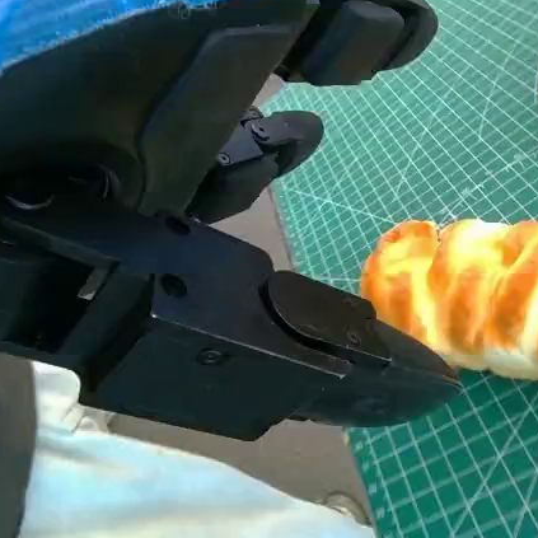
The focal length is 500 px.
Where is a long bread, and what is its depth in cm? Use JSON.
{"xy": [514, 296], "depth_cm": 16.9}
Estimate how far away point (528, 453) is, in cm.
18.2
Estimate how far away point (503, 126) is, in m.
0.28
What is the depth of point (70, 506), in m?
0.27
